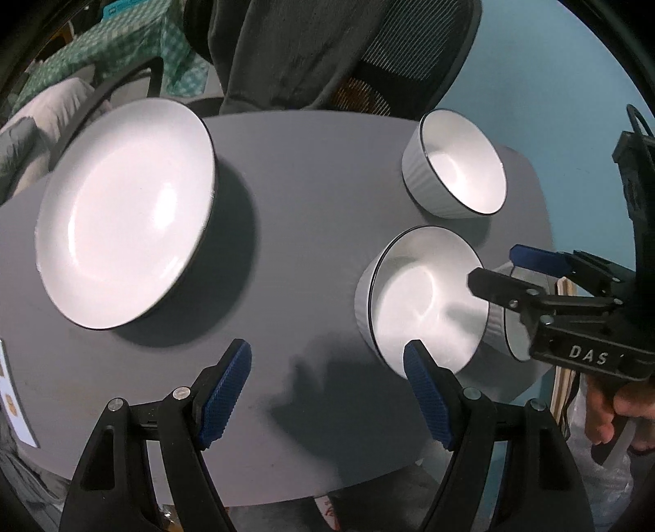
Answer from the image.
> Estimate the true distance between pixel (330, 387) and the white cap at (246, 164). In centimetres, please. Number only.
not in the image
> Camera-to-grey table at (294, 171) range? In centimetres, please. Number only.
18.2
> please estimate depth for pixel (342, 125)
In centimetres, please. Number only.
19.7
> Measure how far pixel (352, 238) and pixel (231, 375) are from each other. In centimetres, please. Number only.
13.7
